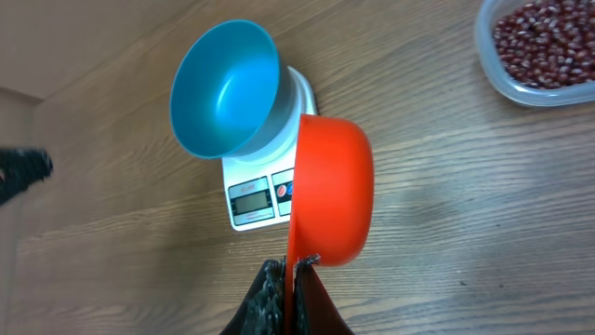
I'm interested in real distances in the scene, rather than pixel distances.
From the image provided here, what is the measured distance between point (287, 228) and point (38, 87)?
80.6cm

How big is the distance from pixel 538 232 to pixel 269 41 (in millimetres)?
325

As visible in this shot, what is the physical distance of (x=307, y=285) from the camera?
0.07 m

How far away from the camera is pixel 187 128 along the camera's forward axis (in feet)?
1.27

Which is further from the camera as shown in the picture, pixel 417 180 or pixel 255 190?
pixel 255 190

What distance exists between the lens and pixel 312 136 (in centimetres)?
10.7

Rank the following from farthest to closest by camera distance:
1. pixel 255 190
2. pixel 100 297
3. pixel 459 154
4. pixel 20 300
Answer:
1. pixel 20 300
2. pixel 100 297
3. pixel 255 190
4. pixel 459 154

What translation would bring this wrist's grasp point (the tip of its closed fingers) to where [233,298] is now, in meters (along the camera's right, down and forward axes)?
(-0.084, 0.147, 0.319)

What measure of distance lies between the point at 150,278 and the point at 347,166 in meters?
0.51

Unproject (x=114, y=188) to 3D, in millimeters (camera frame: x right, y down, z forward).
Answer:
(-355, 44, 591)

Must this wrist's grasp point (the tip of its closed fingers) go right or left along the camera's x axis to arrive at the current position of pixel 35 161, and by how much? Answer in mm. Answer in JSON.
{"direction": "left", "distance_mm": 175}

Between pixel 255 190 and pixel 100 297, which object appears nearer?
pixel 255 190

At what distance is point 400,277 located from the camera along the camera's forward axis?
1.042 feet

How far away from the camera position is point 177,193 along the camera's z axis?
1.652 feet

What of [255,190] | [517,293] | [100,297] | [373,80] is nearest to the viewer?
[517,293]

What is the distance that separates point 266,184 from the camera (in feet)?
1.29

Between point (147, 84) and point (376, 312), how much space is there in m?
0.57

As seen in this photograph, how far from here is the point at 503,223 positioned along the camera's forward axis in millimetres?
282

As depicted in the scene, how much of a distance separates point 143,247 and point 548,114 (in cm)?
58.6

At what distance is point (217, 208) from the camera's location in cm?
45.5

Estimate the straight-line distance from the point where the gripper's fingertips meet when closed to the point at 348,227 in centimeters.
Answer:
2.3

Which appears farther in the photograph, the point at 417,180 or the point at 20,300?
the point at 20,300

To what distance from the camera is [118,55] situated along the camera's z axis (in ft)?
2.20

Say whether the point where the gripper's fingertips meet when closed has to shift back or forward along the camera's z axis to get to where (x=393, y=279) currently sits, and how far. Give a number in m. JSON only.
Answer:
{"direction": "forward", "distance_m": 0.225}

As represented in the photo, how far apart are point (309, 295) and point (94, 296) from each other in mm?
663

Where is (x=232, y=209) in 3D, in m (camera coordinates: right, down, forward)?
(-0.086, 0.060, 0.417)

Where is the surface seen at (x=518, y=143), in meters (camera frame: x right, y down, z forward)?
(0.214, -0.021, 0.287)
